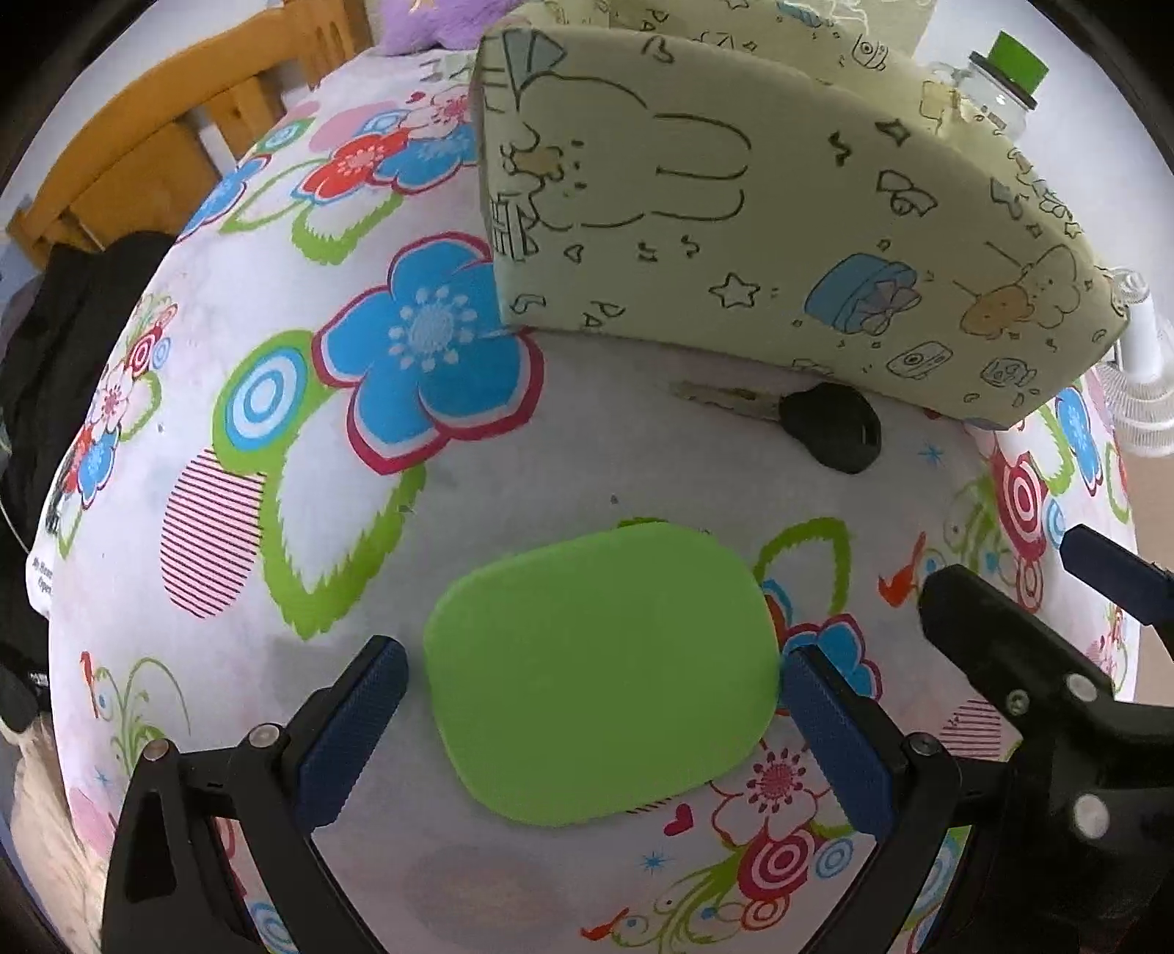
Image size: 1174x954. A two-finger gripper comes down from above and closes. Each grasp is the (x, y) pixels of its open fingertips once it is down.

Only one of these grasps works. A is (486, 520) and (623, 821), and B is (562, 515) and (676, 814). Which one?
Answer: B

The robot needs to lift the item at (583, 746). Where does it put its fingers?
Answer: [[561, 511], [660, 821]]

